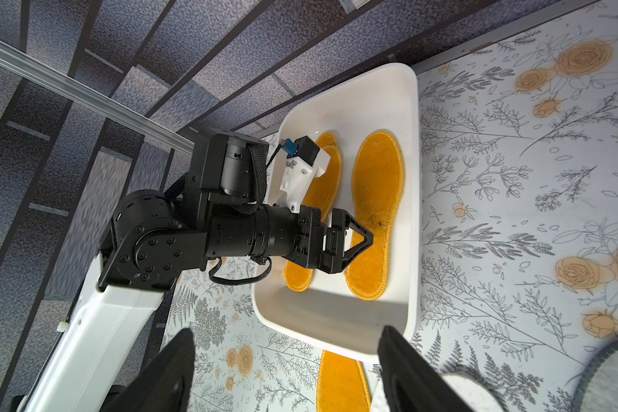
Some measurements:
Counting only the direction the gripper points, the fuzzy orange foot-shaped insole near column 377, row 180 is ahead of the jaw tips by 28 cm.
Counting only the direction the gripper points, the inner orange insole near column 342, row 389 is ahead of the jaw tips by 13 cm.
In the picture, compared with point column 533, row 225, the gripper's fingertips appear lower.
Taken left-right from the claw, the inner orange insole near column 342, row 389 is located 7 cm right.
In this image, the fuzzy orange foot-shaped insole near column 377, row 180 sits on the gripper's right.
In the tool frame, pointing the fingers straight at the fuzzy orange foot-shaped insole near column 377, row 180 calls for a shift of 14 cm right and 6 cm down.
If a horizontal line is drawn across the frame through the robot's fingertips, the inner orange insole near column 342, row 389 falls below it.
